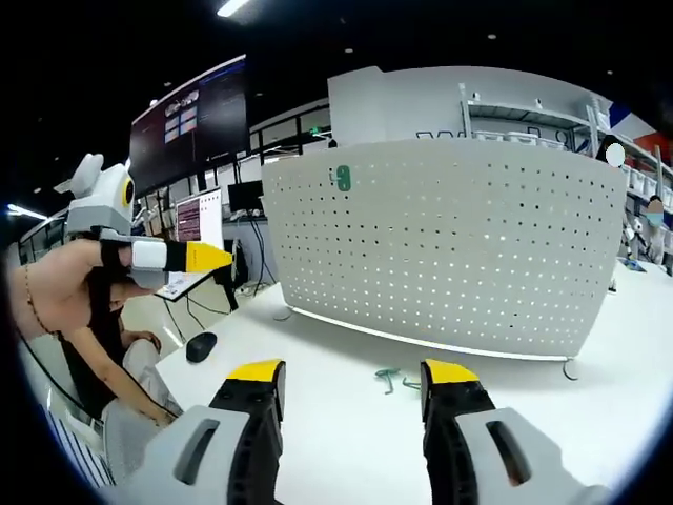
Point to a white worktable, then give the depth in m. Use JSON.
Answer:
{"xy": [337, 368], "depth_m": 0.373}

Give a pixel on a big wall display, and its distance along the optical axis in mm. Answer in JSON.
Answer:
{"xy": [189, 126], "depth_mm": 470}

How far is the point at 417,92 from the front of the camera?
214.8cm

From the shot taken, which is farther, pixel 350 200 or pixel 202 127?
pixel 202 127

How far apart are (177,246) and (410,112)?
2.993 metres

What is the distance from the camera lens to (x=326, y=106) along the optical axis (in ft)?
10.828

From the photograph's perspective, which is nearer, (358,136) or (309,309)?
(309,309)

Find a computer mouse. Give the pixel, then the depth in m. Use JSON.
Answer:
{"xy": [200, 345], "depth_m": 0.395}

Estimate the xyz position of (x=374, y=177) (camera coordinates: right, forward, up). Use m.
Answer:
(0.040, 0.336, 0.129)

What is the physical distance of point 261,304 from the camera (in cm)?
60.7

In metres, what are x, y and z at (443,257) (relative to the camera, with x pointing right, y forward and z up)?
(0.147, 0.328, 0.002)

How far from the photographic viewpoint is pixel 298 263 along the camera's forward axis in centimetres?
49.2

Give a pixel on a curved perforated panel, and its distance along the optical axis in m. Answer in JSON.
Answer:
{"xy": [452, 242], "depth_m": 0.312}

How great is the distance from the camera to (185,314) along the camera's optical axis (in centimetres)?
191.2

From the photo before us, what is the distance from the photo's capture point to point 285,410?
11.21 inches

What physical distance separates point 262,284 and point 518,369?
2.798 metres

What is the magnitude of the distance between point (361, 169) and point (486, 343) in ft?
1.255

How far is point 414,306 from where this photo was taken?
38.5 cm

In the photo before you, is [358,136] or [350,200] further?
[358,136]

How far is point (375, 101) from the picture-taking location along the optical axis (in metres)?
2.394

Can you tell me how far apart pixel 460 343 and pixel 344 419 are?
249mm
